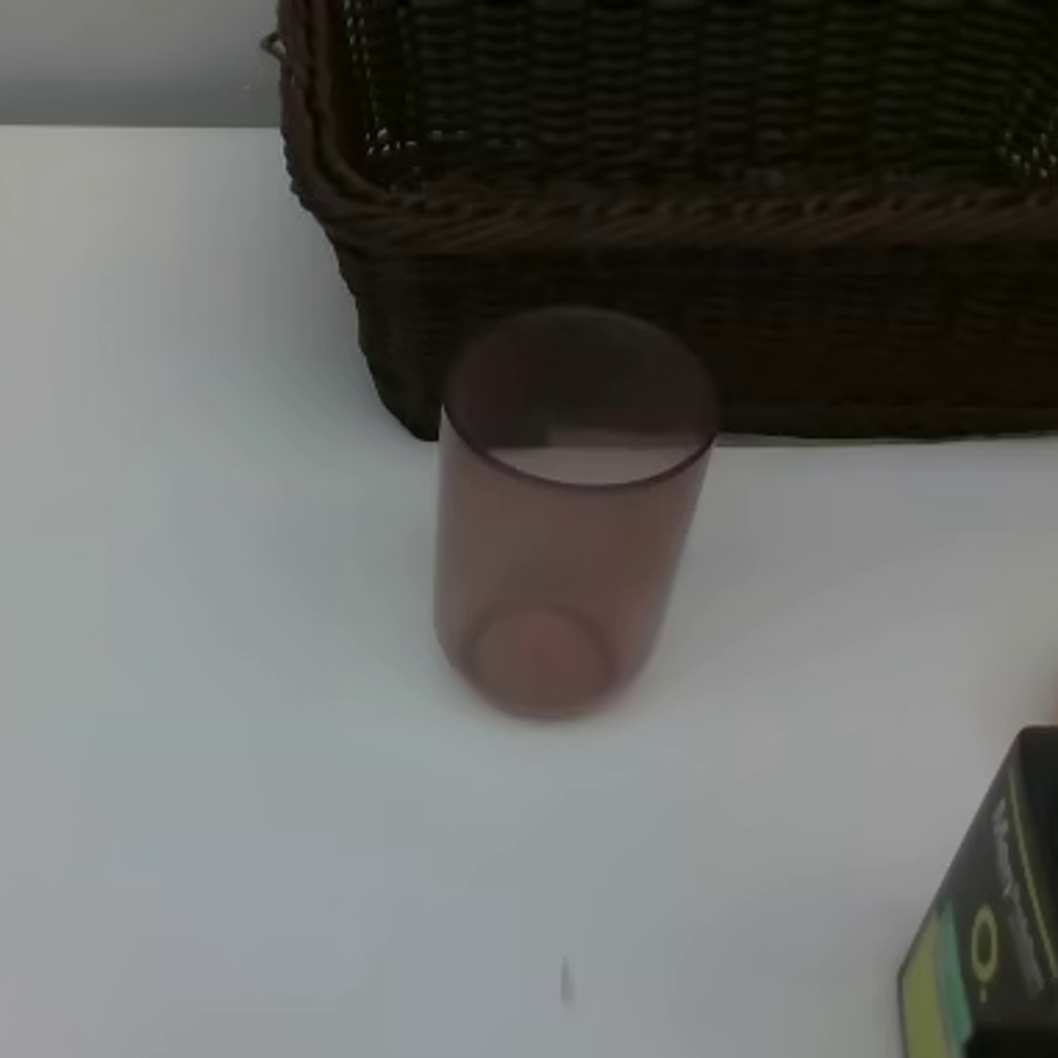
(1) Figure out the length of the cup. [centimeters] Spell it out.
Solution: Eleven centimetres
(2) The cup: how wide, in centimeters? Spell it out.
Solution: Six centimetres
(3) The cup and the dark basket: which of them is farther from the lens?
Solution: The dark basket
